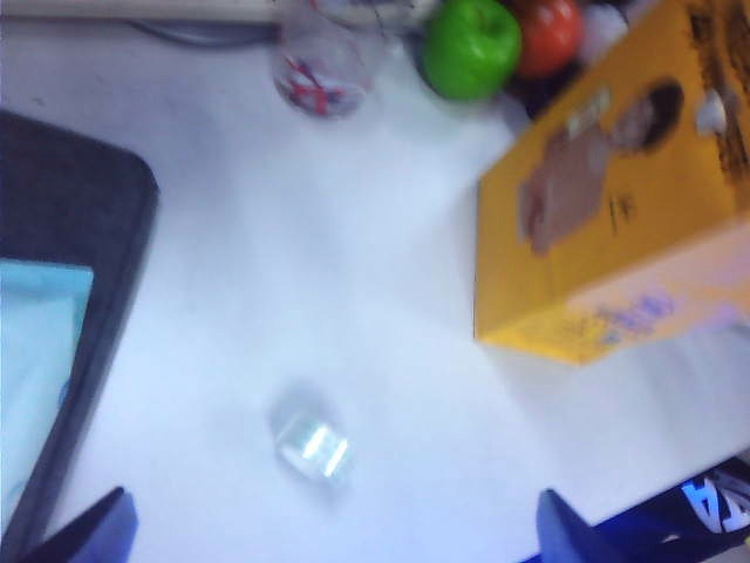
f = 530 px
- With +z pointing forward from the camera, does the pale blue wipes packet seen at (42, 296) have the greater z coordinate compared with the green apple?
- No.
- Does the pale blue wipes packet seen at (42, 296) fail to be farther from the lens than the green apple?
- Yes.
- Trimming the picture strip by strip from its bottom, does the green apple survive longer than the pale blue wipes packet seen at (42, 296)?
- Yes.
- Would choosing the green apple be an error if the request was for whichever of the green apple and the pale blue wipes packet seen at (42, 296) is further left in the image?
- Yes.
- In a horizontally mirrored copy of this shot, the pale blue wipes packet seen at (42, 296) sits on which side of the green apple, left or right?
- Right.
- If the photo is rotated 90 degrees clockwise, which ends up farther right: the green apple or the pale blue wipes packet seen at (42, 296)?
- The green apple.
